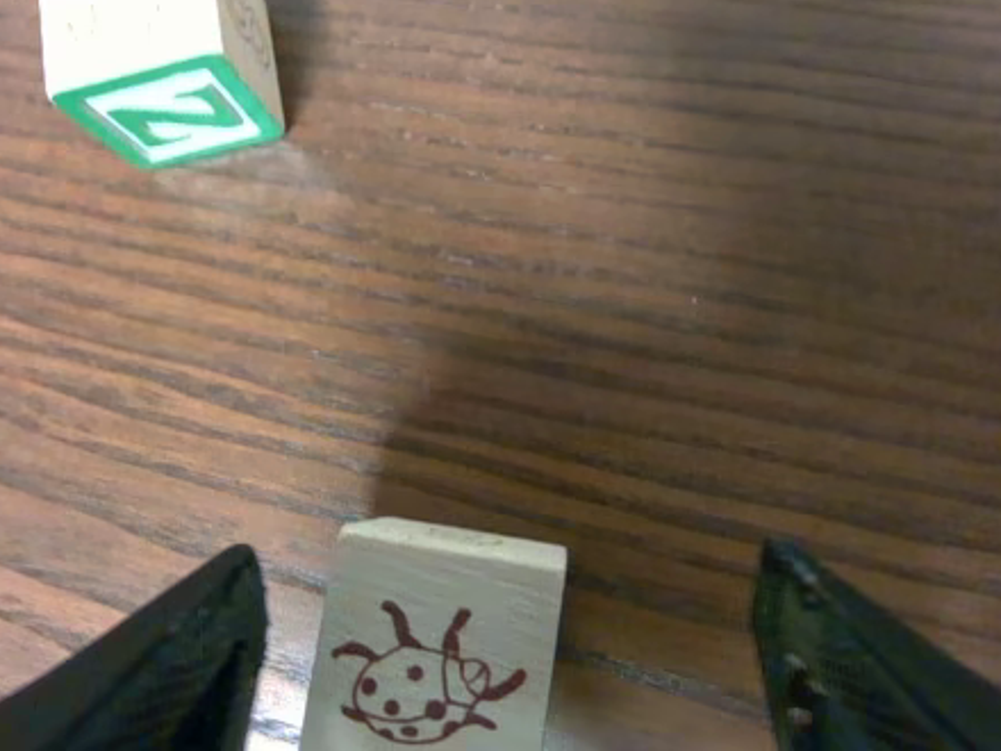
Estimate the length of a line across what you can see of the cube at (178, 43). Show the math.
Real size ≈ 3.8 cm
Edge pixels: (45, 54), (269, 37)
Size in the image = √((269 − 45)² + (54 − 37)²) = 225 px
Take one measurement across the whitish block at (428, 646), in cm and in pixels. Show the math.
Real size ≈ 3.0 cm
Edge pixels: (321, 629), (552, 666)
Size in the image = √((552 − 321)² + (666 − 629)²) = 234 px
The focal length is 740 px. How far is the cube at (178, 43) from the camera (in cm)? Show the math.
Distance = focal length × real size ÷ size in the image = 740 × 3.8 ÷ 225 = 12.5 cm
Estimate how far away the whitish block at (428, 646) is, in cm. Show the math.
Distance = focal length × real size ÷ size in the image = 740 × 3.0 ÷ 234 = 9.5 cm
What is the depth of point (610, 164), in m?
0.138
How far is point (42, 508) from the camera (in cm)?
13.4
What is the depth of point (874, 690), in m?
0.066
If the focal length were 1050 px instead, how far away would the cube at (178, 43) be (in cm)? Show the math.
Distance = focal length × real size ÷ size in the image = 1050 × 3.8 ÷ 225 = 17.7 cm
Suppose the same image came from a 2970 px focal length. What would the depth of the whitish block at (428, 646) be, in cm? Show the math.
Distance = focal length × real size ÷ size in the image = 2970 × 3.0 ÷ 234 = 38.1 cm
